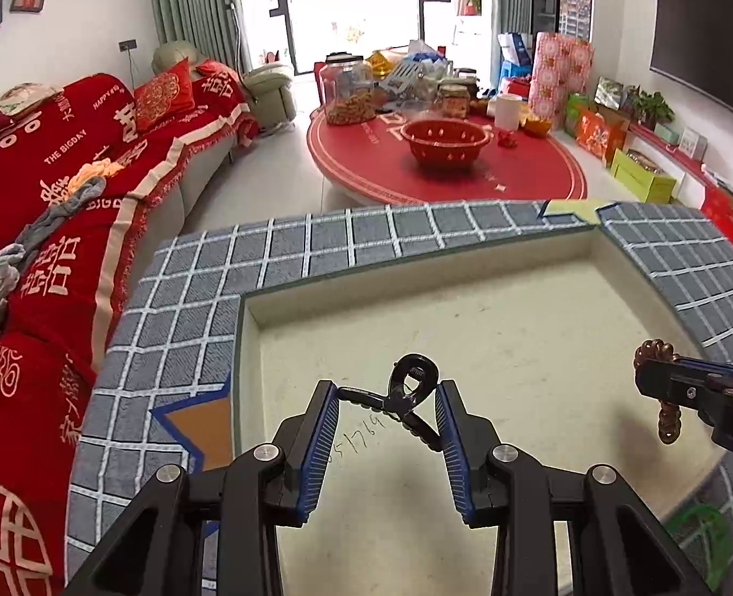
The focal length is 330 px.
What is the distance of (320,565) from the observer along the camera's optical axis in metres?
0.12

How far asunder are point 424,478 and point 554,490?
0.10 metres

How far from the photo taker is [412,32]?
10.797 feet

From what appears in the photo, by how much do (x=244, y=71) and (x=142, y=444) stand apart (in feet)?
10.56

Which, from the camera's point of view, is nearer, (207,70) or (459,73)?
(459,73)

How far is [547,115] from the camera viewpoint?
1874 mm

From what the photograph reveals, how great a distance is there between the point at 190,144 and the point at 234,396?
141.0cm

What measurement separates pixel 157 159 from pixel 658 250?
1389 mm

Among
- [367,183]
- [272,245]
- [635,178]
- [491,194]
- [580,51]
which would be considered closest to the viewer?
[272,245]

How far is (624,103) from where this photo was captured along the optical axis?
150.7cm

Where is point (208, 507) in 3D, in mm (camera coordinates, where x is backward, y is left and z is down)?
(-63, 39, 50)

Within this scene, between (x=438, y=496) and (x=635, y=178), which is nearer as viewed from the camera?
(x=438, y=496)

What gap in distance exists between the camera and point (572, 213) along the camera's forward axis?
0.992 feet

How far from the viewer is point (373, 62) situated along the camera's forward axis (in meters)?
1.14

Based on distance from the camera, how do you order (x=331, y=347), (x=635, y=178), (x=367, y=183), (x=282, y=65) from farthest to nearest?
(x=282, y=65), (x=635, y=178), (x=367, y=183), (x=331, y=347)

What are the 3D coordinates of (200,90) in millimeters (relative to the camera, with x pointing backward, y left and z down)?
(-1453, 961, -1175)

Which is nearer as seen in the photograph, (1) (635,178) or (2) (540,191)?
(2) (540,191)

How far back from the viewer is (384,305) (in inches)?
9.18

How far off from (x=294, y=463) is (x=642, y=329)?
0.26 meters

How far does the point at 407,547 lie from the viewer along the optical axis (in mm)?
127

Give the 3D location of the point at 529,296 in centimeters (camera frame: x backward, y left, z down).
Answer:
(-22.7, -12.0, -0.1)

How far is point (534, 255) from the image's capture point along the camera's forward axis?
0.775ft

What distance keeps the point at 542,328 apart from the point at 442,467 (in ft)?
0.39
